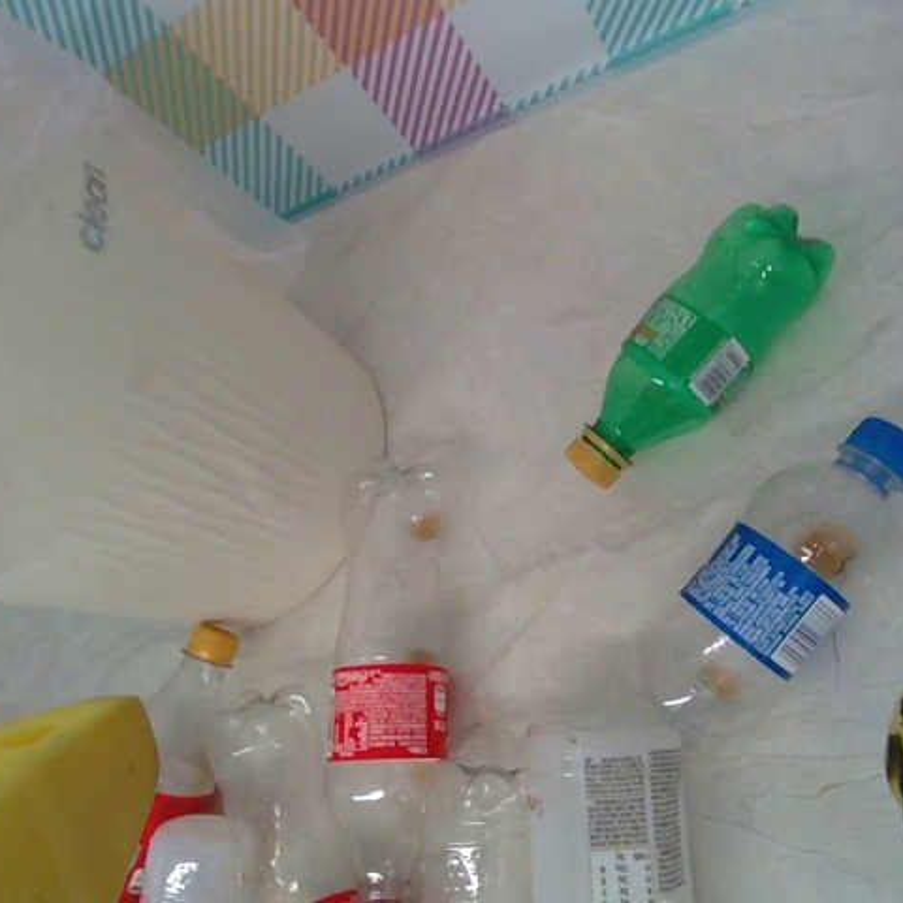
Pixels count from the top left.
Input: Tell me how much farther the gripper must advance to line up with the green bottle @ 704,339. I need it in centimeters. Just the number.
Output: 26.9
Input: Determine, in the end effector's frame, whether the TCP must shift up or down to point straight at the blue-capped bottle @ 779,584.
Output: down
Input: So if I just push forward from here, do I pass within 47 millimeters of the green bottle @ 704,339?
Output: No
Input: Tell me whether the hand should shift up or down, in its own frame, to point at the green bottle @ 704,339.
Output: down
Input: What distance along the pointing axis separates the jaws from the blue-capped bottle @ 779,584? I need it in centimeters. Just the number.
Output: 17.2
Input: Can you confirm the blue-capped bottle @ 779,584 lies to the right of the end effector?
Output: Yes
